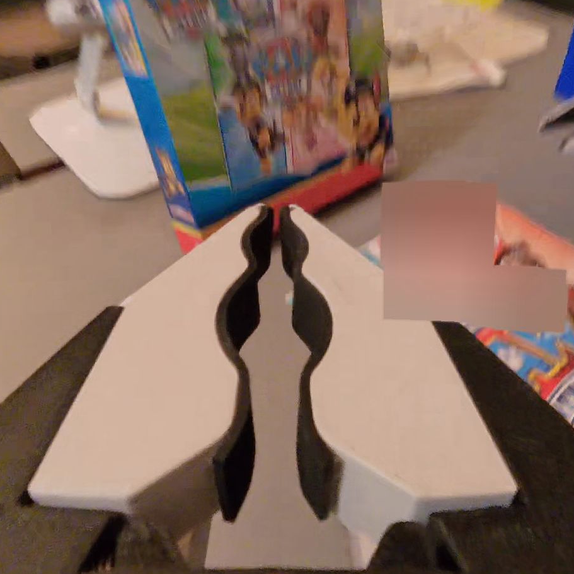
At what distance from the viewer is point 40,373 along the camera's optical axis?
8.3 centimetres

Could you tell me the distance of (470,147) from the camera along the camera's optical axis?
45.1 cm

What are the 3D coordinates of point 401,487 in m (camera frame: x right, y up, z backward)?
(0.015, -0.025, -0.067)

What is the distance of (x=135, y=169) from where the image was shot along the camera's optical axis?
40.5 centimetres

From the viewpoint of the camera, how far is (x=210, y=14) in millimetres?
270

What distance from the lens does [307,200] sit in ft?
1.162

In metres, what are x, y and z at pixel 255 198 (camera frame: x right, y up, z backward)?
(-0.021, 0.059, -0.327)

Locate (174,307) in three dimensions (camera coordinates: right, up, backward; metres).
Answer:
(-0.021, -0.003, -0.097)

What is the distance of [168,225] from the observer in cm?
36.8

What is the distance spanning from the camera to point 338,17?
0.321m

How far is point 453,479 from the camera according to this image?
0.068 m

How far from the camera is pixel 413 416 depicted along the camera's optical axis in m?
0.076
